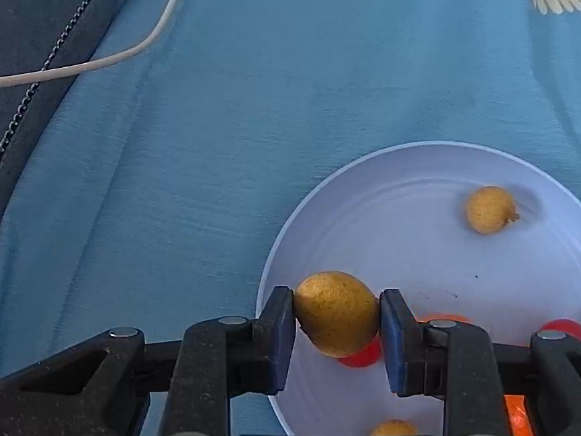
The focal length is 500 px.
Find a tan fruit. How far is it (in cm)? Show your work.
Location: (336, 310)
Edge pixels: (310, 276), (365, 347)
Apparent size = √((365 − 310)² + (347 − 276)²) = 90 px
Real size ≈ 2.5 cm
Depth = focal length × real size ÷ apparent size = 500 × 2.5 ÷ 90 = 13.9 cm
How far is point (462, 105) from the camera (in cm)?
30.4
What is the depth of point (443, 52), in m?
0.321
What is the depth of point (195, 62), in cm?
30.6
